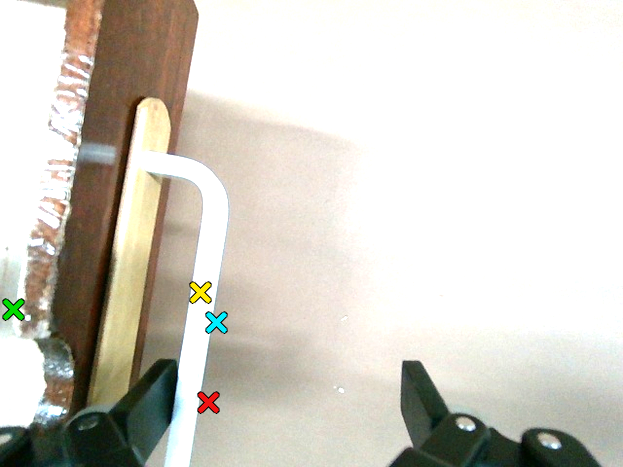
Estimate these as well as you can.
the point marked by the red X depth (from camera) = 28.5 cm
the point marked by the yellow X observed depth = 13.8 cm
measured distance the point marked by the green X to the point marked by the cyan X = 14.0 cm
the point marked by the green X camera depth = 16.5 cm
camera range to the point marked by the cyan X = 28.8 cm
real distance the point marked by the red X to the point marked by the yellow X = 18.5 cm
